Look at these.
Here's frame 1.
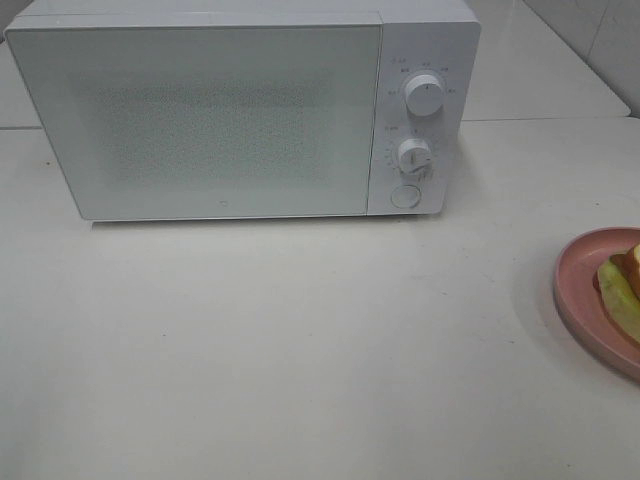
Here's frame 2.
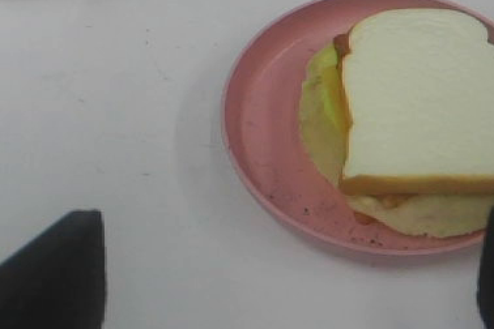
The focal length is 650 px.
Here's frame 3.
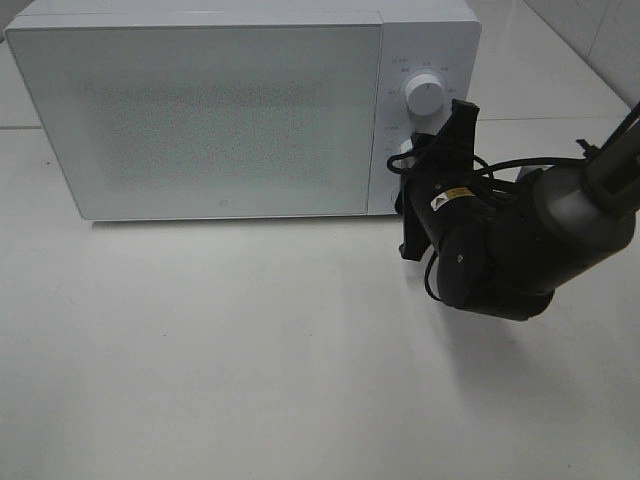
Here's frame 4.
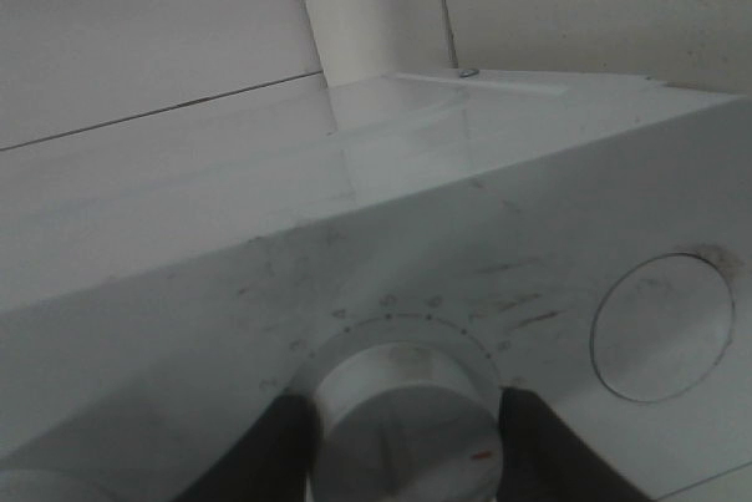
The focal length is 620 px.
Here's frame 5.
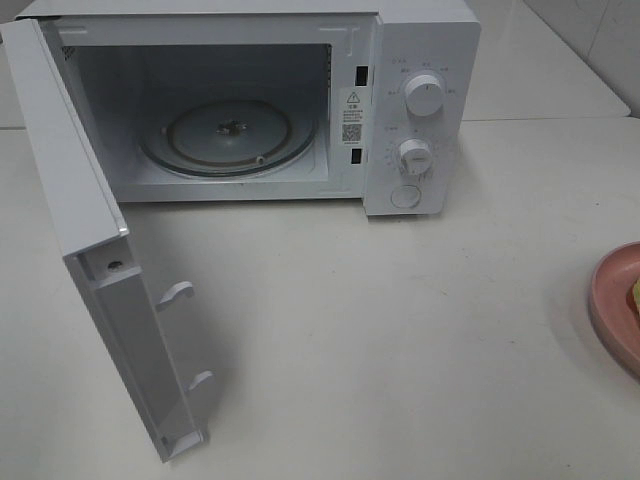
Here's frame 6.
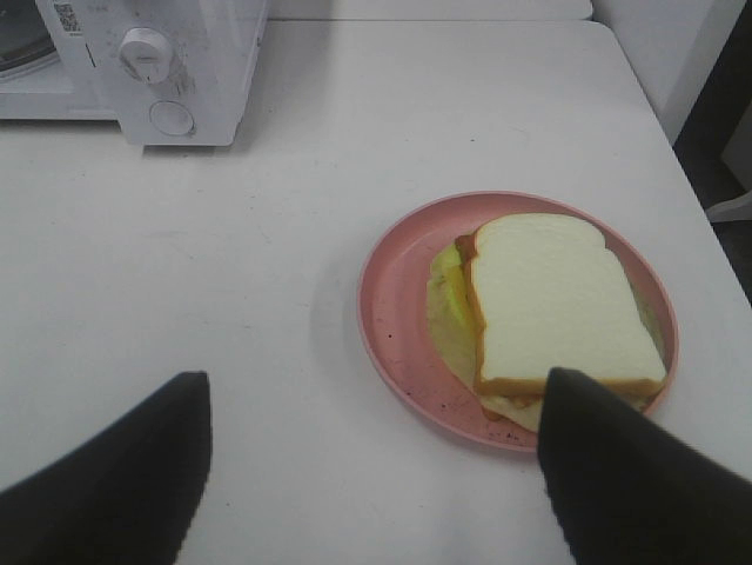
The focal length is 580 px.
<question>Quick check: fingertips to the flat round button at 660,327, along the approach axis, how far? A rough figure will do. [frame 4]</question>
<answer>1 inch</answer>
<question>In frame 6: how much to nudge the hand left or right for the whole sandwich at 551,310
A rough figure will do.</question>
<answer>right 4 inches</answer>
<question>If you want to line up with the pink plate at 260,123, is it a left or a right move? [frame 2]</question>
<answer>left</answer>
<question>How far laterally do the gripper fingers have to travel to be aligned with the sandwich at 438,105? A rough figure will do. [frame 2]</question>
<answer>right 4 inches</answer>
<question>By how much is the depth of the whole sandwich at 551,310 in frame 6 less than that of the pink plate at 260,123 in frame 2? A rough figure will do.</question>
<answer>3 inches</answer>
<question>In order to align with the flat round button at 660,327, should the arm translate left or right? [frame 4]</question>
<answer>right</answer>
